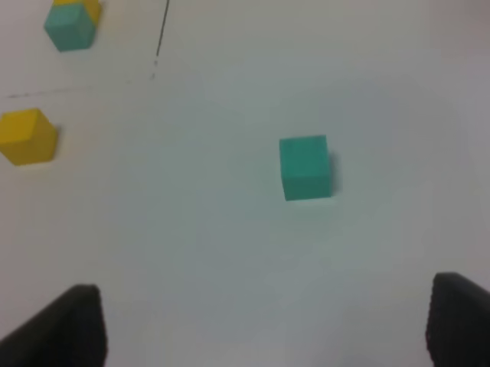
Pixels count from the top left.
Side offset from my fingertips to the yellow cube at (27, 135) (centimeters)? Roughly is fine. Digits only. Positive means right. -20
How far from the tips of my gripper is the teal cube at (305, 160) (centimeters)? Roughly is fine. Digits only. 27
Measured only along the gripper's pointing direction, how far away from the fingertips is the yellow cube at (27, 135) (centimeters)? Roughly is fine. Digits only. 34
